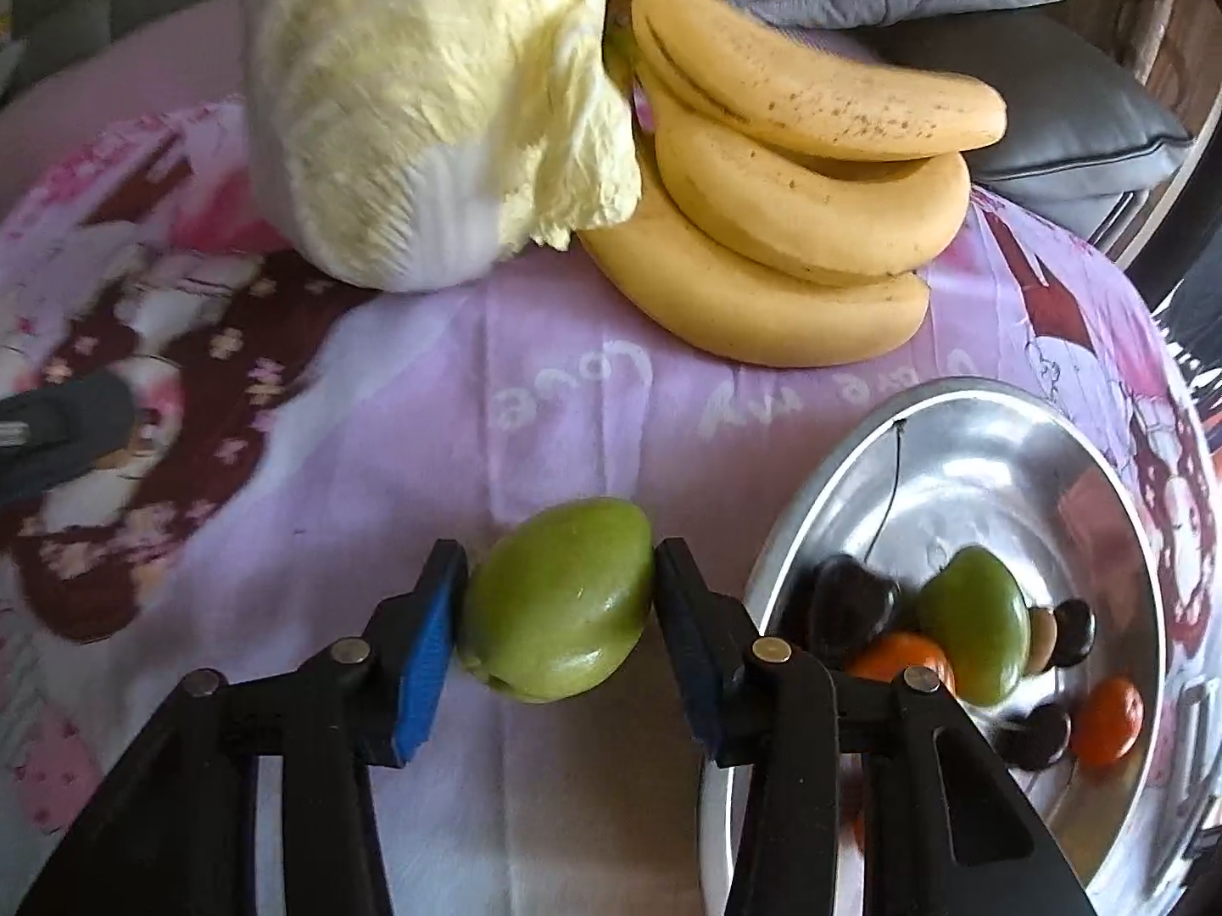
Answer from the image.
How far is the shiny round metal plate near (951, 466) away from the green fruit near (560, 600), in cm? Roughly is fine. 15cm
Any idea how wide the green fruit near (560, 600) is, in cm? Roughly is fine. 4cm
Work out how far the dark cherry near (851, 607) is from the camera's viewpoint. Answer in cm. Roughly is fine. 12cm
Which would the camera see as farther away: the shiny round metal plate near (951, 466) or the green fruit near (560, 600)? The shiny round metal plate
